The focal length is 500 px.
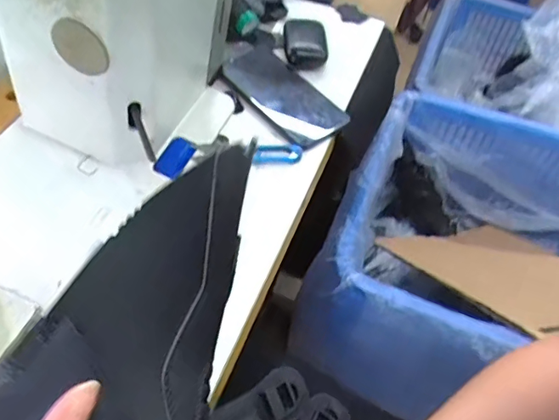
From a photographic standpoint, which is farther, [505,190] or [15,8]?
[505,190]

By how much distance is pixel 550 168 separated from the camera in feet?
3.23

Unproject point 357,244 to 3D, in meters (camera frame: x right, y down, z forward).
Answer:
(0.109, 0.048, 0.701)

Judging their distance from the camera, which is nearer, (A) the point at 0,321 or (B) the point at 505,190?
(A) the point at 0,321

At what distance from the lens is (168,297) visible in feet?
0.89

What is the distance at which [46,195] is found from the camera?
0.47 metres

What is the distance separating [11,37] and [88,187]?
0.468 ft

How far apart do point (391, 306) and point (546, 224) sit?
585 millimetres

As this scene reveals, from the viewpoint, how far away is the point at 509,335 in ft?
2.06

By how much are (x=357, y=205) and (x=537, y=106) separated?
2.107 ft

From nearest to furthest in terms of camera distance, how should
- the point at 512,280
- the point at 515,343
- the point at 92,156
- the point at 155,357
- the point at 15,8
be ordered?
the point at 155,357
the point at 15,8
the point at 92,156
the point at 515,343
the point at 512,280

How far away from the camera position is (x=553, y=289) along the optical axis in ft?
3.00

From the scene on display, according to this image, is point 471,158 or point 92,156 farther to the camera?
point 471,158

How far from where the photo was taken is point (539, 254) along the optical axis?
0.97 m

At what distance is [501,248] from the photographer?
3.242 ft

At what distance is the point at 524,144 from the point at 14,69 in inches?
35.20

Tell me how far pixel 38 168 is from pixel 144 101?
0.412 ft

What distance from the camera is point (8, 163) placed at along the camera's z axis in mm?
468

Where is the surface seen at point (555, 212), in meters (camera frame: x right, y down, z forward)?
(0.568, 0.004, 1.030)

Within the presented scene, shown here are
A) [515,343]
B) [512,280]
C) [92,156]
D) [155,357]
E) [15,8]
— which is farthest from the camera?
[512,280]

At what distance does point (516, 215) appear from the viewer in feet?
3.49

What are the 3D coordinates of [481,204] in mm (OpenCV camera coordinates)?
(439, -12, 1087)

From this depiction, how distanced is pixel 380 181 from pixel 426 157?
304 mm
